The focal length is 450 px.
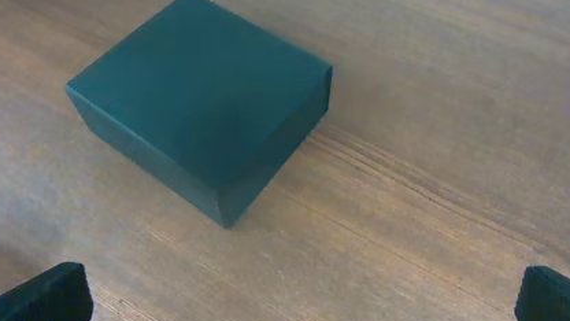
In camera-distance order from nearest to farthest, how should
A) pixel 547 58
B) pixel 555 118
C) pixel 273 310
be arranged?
pixel 273 310, pixel 555 118, pixel 547 58

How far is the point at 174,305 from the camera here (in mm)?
425

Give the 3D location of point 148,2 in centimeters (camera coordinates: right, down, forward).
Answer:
(-19.5, -22.7, 62.8)

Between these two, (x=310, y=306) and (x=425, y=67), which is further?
(x=425, y=67)

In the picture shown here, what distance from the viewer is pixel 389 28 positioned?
595 mm

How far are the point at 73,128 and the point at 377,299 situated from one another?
15.16 inches

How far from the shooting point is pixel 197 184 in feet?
1.31

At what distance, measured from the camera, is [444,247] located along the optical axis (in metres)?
0.44

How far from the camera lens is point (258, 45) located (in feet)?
1.54

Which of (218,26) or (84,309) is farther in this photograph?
(218,26)

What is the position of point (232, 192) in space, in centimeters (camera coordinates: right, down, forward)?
(-4.7, 2.8, 40.7)

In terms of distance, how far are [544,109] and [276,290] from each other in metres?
0.38

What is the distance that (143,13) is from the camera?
0.62 metres

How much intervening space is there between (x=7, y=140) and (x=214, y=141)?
10.75 inches

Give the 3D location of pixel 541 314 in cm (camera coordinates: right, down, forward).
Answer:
(5.0, 3.0, 8.7)

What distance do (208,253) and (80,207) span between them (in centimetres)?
14.7

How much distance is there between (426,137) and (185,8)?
0.31m

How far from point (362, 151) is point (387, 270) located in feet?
0.44

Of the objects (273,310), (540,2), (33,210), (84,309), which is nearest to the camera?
(84,309)

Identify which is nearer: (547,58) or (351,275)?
(351,275)

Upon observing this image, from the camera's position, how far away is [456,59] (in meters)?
0.56

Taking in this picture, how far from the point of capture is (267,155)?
1.434ft

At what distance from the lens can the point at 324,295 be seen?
16.74 inches
